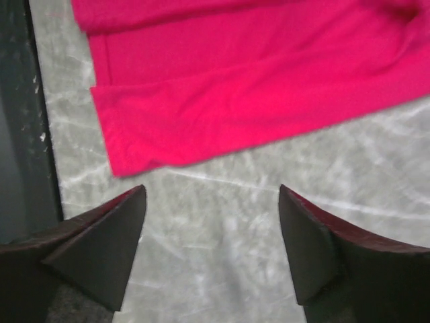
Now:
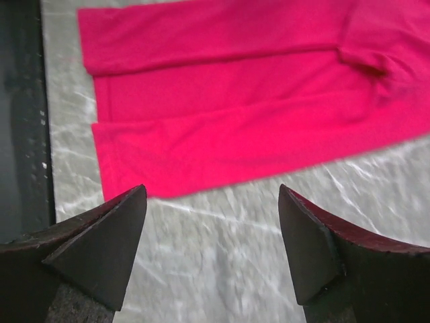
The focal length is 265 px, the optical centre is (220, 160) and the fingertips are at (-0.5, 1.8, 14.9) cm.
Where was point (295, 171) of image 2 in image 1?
[319, 129]
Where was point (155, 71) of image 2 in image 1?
[157, 25]
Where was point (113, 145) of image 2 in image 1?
[116, 111]
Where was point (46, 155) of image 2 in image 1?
[43, 126]
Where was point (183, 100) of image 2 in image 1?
[190, 57]
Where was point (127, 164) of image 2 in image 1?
[134, 131]
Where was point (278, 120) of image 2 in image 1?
[297, 74]
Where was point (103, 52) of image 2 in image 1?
[96, 6]
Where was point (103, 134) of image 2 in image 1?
[103, 99]
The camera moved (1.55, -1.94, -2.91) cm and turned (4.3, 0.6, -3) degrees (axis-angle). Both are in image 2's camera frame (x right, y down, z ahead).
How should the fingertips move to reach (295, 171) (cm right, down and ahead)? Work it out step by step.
In image 1: (319, 129)
Lens distortion: small
Without the rotation = (319, 129) rotated by (-4.3, -0.6, 3) degrees = (316, 154)
Shift in x = 316 − 295 = 21 px
Pixels from centre = 316 − 220 = 96 px
Depth = (focal length × move right − pixels from centre × move ahead) / shift = (265 × 1.55 − 96 × (-2.91)) / 21 = (410.75 − (-279.36)) / 21 = 690.11 / 21 = 32.9 cm
Right of the camera = (x − centre x) × depth / focal length = (295 − 220) × 32.9 / 265 = 9.3 cm
Down from the camera = (y − centre y) × depth / focal length = (171 − 160) × 32.9 / 265 = 1.4 cm
Offset = (right, down, depth) − fingertips = (9.3, 1.4, 32.9) − (-0.5, 1.8, 14.9) = (9.8, -0.4, 18.0) cm
Between the fingers? no
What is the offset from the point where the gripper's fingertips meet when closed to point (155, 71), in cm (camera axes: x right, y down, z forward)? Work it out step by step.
In image 1: (157, 25)
Lens distortion: small
Without the rotation = (157, 25) rotated by (-4.3, -0.6, 3) degrees = (163, 46)
Shift in y = 46 − 71 = -25 px
Pixels from centre = 46 − 160 = -114 px
Depth = (focal length × move down − pixels from centre × move ahead) / shift = (265 × (-1.94) − (-114) × (-2.91)) / (-25) = (-514.1 − 331.74) / (-25) = -845.84 / (-25) = 33.8 cm
Right of the camera = (x − centre x) × depth / focal length = (155 − 220) × 33.8 / 265 = -8.3 cm
Down from the camera = (y − centre y) × depth / focal length = (71 − 160) × 33.8 / 265 = -11.4 cm
Offset = (right, down, depth) − fingertips = (-8.3, -11.4, 33.8) − (-0.5, 1.8, 14.9) = (-7.8, -13.2, 18.9) cm
Between the fingers? no
